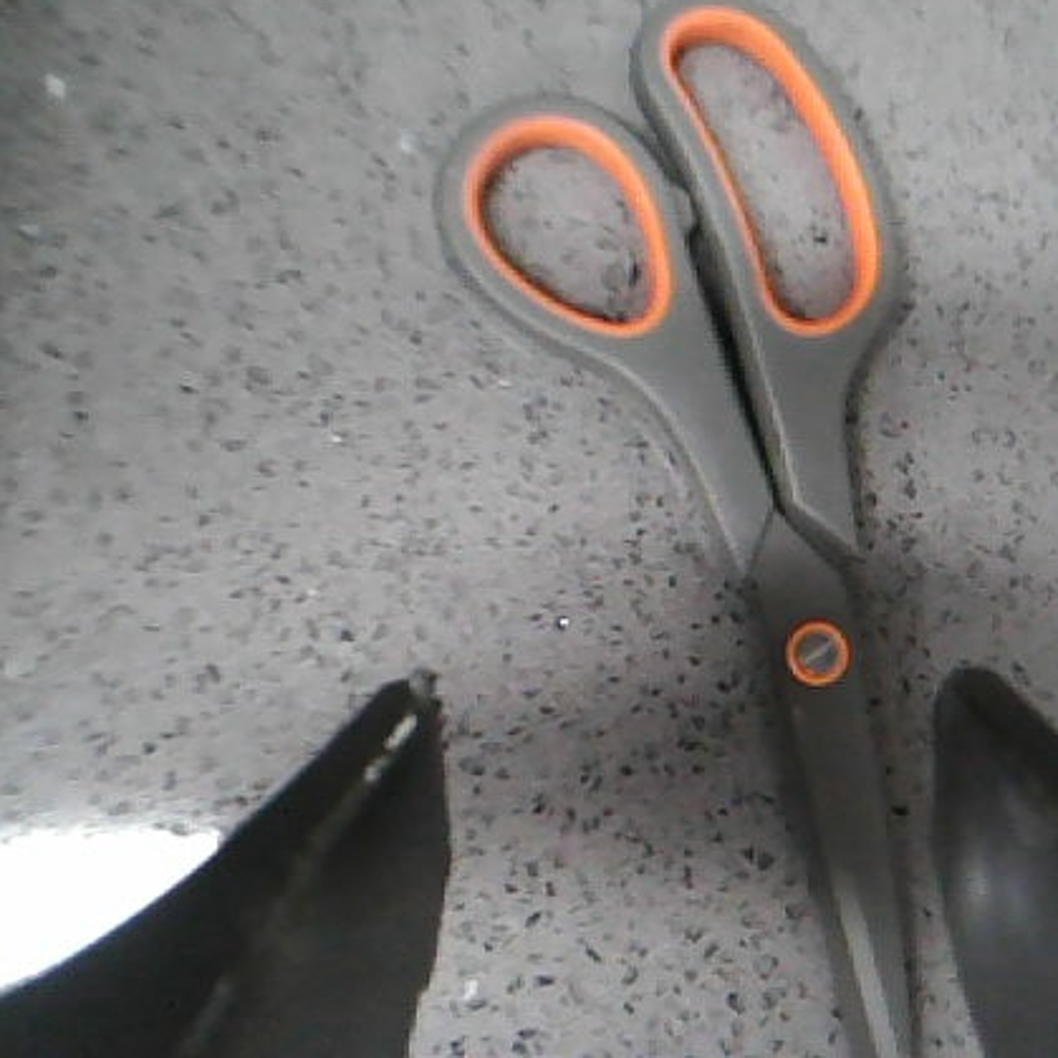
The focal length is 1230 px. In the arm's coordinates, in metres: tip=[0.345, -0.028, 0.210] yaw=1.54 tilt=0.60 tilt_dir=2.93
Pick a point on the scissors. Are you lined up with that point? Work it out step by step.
Scissors: pixel (771, 465)
Going straight down, the gripper lands at: (633, 741)
Offset right in the picture ≈ 0.025 m
Offset up in the picture ≈ 0.046 m
Picture right, in the arm's axes = (cos(yaw), sin(yaw)) = (cos(1.54), sin(1.54)) = (0.031, 1.000)
Picture up, in the arm's axes = (-sin(yaw), cos(yaw)) = (-1.000, 0.031)
Move = offset right · picture right + offset up · picture up = 0.025 · (0.031, 1.000) + 0.046 · (-1.000, 0.031) = (-0.045, 0.026) m
New position = tip + move = (0.345, -0.028) + (-0.045, 0.026) = (0.300, -0.002) m
Length of the move = √((-0.045)² + 0.026²) = 0.052 m
Lined up (within 0.02 m)? 0.052 ≥ 0.02, so no
